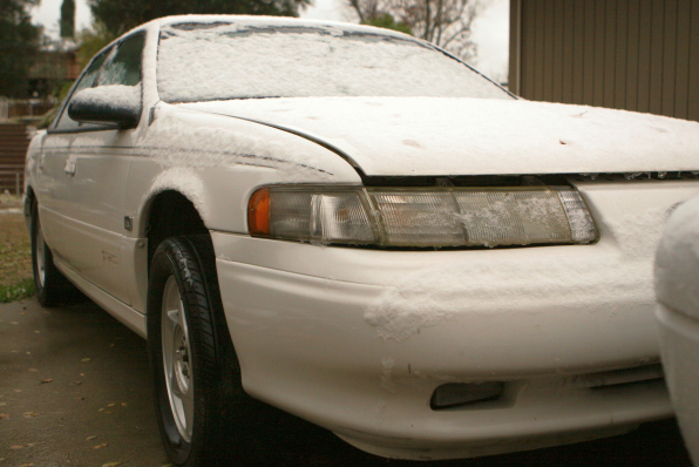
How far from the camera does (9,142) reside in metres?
27.8

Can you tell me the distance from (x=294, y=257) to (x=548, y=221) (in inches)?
23.7

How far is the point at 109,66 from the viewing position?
3779 mm

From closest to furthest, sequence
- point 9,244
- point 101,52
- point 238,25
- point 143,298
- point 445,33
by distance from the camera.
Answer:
point 143,298, point 238,25, point 101,52, point 9,244, point 445,33

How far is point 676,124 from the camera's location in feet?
7.49

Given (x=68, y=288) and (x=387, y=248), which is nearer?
(x=387, y=248)

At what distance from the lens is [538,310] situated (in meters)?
1.59

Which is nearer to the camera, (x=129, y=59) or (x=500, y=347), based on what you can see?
(x=500, y=347)

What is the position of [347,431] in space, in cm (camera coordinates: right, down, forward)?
(0, 46, 174)

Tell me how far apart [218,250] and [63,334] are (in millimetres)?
2627

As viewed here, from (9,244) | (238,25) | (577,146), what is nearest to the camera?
(577,146)

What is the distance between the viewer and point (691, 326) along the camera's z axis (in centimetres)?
110

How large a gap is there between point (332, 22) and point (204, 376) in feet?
7.07

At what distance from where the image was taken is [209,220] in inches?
80.9

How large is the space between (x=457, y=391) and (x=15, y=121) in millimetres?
39688

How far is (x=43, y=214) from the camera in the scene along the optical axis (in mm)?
4265

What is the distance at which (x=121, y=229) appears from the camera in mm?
2759

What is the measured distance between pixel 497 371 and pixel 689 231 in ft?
1.97

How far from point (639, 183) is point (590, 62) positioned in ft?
21.6

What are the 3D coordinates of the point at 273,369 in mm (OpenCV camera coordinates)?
(-186, 333, 1838)

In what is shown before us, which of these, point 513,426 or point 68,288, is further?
point 68,288

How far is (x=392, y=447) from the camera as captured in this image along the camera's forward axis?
1722 millimetres

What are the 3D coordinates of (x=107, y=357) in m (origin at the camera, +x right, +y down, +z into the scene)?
(-1.22, 0.62, 3.77)
